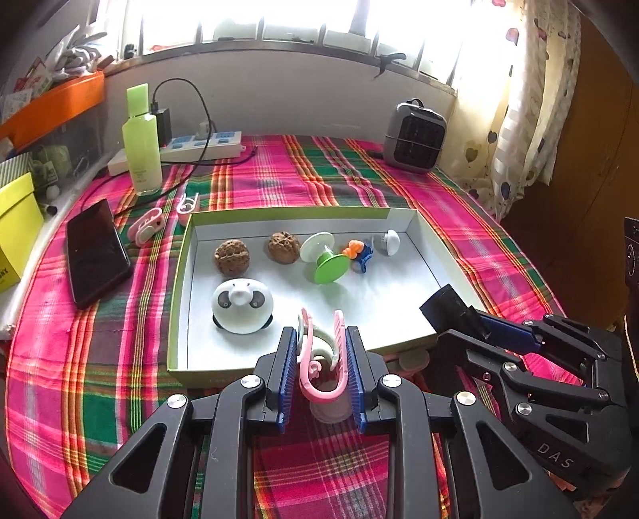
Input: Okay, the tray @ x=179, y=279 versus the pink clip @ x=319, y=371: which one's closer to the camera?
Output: pink clip
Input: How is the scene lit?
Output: Bright daylight comes through the window at the back, which looks washed out.
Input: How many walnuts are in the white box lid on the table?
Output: Two walnuts
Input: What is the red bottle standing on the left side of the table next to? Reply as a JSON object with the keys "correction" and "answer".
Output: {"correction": "The bottle is light green, not red.", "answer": "It stands next to a white power strip with a black plug."}
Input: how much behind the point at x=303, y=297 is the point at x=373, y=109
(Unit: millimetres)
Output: 327
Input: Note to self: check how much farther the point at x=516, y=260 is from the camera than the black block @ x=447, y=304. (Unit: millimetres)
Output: 176
